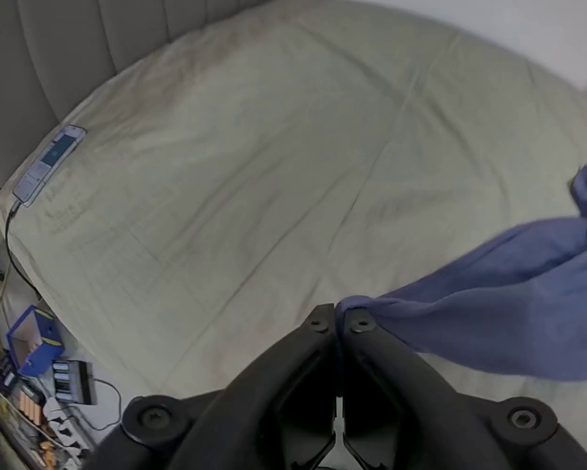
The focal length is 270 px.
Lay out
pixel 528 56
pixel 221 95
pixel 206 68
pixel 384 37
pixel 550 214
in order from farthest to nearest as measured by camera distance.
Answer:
pixel 528 56 > pixel 384 37 > pixel 206 68 > pixel 221 95 > pixel 550 214

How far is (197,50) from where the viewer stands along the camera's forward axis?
44.3 centimetres

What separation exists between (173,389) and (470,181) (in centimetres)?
36.7

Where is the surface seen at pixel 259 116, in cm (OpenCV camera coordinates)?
(-4.8, -15.1, 32.4)

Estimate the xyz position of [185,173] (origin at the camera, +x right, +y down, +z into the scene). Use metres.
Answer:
(-0.120, -0.063, 0.277)

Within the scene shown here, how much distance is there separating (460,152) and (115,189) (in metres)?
0.431

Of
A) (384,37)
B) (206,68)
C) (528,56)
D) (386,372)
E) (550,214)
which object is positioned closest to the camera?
(386,372)

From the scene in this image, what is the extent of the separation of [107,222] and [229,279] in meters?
0.154

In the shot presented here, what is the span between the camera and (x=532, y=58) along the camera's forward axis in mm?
578

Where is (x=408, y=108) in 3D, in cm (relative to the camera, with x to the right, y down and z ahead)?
(16.6, -18.4, 33.7)

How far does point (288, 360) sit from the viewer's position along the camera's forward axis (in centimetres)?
7.7

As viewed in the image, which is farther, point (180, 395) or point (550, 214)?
point (550, 214)

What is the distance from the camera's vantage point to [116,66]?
40.2 cm

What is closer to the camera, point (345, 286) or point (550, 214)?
point (345, 286)

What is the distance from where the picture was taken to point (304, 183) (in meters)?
0.269

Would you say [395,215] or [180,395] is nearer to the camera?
[180,395]

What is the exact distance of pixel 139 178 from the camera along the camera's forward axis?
0.901 ft

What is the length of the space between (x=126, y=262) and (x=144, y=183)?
93mm

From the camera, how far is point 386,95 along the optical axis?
1.158 ft

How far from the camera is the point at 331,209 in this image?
0.830ft

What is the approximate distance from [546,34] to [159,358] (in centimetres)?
133.4

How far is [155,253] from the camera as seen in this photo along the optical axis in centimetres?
23.1

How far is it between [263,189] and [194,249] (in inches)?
3.52
